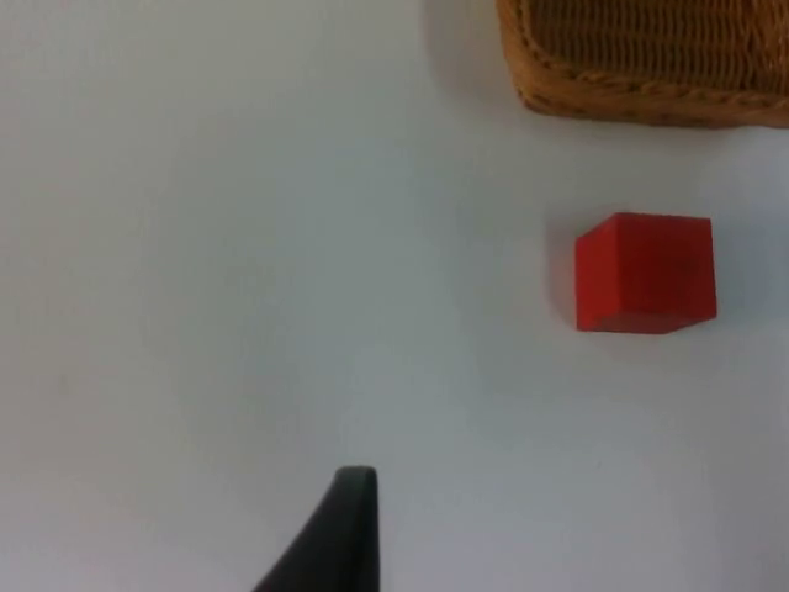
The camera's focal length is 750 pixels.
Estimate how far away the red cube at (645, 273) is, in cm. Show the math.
Real span ≈ 6.7 cm
Opposite edges: (573, 273), (714, 273)
Span in the image = 714 - 573 = 141 px
Distance = focal length * real span / span in the image = 750 * 6.7 / 141 = 35.6 cm
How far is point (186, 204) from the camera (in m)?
0.365
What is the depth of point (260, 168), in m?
0.376
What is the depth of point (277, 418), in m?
0.352
